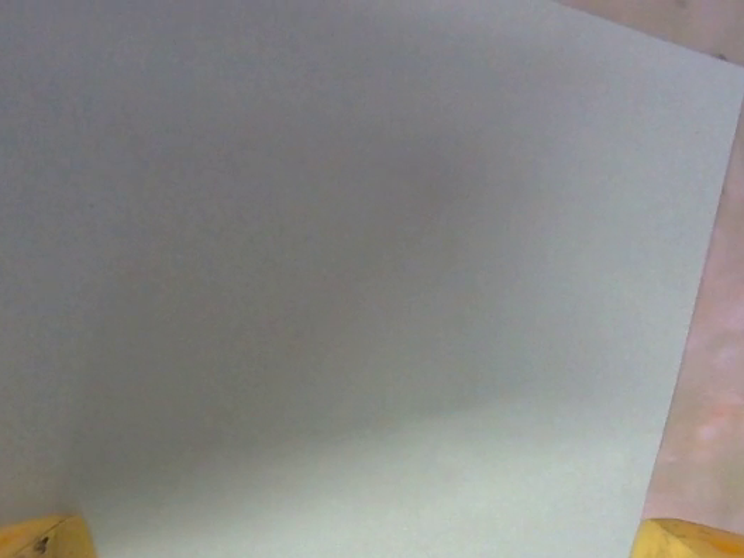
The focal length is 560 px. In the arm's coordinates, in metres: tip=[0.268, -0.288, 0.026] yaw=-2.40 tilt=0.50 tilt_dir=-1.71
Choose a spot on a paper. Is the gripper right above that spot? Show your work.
Paper: at (306, 292)
Spot straight below the gripper: (331, 477)
Gap right in the picture ≈ -0.004 m
Gap up in the picture ≈ 0.037 m
Picture right, in the arm's axes = (cos(yaw), sin(yaw)) = (cos(-2.40), sin(-2.40)) = (-0.737, -0.675)
Picture up, in the arm's axes = (-sin(yaw), cos(yaw)) = (0.675, -0.737)
Move = gap right * picture right + gap up * picture up = -0.004 * (-0.737, -0.675) + 0.037 * (0.675, -0.737) = (0.028, -0.025) m
New position = tip + move = (0.268, -0.288) + (0.028, -0.025) = (0.296, -0.313) m
Distance to move = sqrt(0.028^2 + (-0.025)^2) = 0.038 m
Lined up (within 0.02 m)? 0.038 >= 0.02, so no
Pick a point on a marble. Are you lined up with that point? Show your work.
Marble: at (729, 464)
Spot straight below the gripper: (331, 477)
Gap right in the picture ≈ 0.115 m
Gap up in the picture ≈ -0.015 m (as if seen from straight overhead; perspective puts the point's pixel above the landing spot)
Picture right, in the arm's axes = (cos(yaw), sin(yaw)) = (cos(-2.40), sin(-2.40)) = (-0.737, -0.675)
Picture up, in the arm's axes = (-sin(yaw), cos(yaw)) = (0.675, -0.737)
Move = gap right * picture right + gap up * picture up = 0.115 * (-0.737, -0.675) + (-0.015) * (0.675, -0.737) = (-0.095, -0.067) m
New position = tip + move = (0.268, -0.288) + (-0.095, -0.067) = (0.173, -0.355) m
Distance to move = sqrt((-0.095)^2 + (-0.067)^2) = 0.116 m
Lined up (within 0.02 m)? 0.116 >= 0.02, so no
